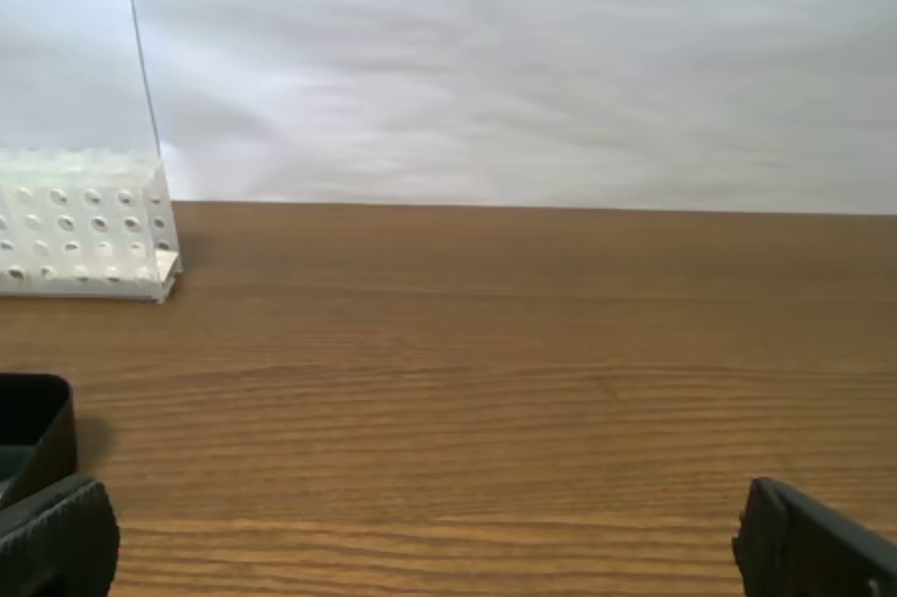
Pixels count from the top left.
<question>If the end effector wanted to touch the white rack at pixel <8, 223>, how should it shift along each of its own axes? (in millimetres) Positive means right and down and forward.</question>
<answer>-288, 75, 334</answer>
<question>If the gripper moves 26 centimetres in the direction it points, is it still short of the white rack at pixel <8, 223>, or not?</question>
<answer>yes</answer>
